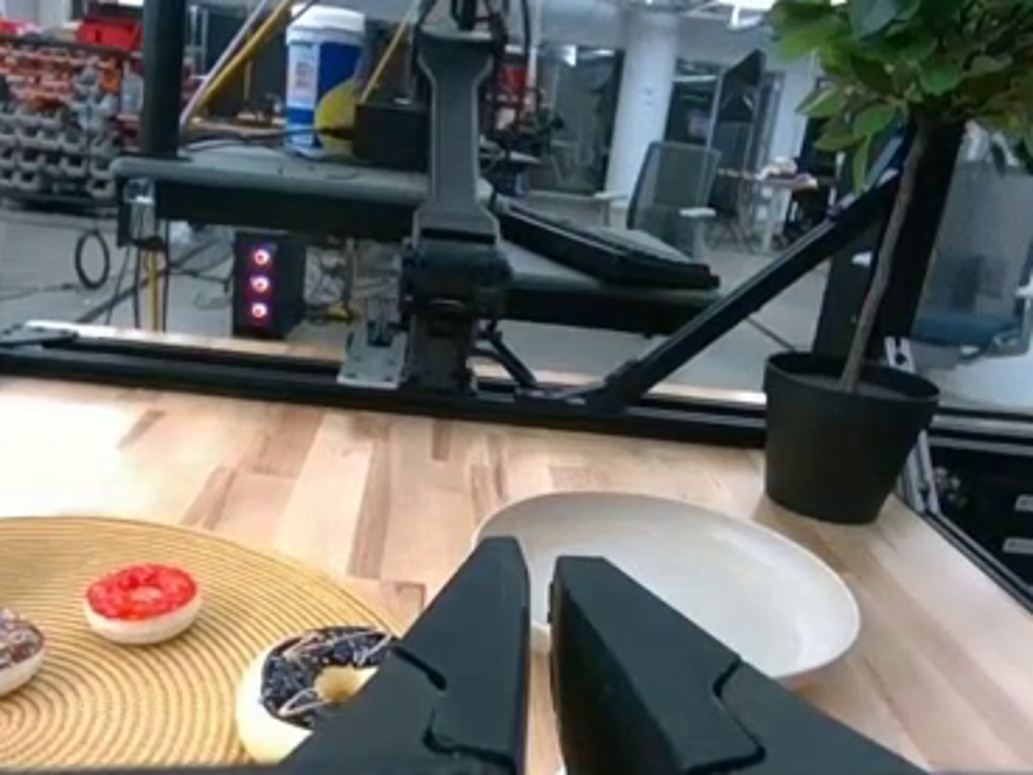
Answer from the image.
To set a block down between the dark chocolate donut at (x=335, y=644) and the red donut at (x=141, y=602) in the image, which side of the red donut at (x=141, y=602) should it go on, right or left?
right
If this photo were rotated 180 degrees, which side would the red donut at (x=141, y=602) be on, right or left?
right
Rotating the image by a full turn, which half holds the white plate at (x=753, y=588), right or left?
right
